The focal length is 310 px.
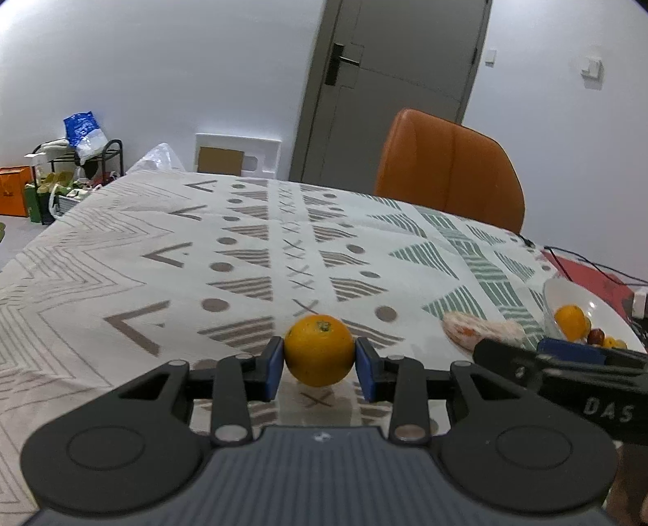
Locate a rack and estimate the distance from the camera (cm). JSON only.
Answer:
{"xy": [78, 162], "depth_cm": 124.9}

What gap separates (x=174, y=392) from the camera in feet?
0.234

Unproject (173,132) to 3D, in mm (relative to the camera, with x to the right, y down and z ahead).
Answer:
(-821, -720, 1413)

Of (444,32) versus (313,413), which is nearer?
(313,413)

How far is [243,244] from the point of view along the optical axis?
27.6cm

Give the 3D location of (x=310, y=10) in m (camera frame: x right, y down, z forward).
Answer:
(-0.065, -1.273, 1.139)

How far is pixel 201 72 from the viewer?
126.2cm

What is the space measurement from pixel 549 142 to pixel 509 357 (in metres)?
1.231

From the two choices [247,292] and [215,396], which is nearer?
[215,396]

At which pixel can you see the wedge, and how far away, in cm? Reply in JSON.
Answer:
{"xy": [482, 330], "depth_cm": 21.6}

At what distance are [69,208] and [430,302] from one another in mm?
1661

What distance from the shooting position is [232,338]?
0.591ft

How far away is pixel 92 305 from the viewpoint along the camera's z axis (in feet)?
0.546

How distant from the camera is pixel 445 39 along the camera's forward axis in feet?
4.085

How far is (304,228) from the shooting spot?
0.320 metres

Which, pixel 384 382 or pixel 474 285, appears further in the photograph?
pixel 474 285

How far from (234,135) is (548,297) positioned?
1583 millimetres

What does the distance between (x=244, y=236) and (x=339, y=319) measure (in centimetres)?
13.3

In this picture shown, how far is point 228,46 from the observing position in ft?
3.957
